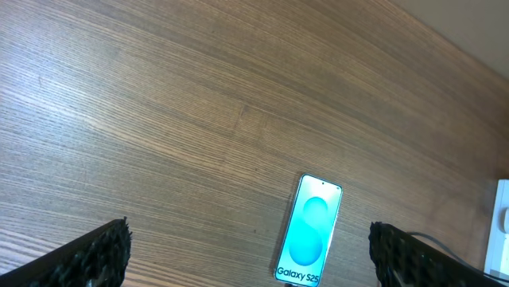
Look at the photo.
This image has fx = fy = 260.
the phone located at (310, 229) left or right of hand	right
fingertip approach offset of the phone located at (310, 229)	19.8 cm
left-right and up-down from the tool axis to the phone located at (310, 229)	7.7 cm right, 19.2 cm down
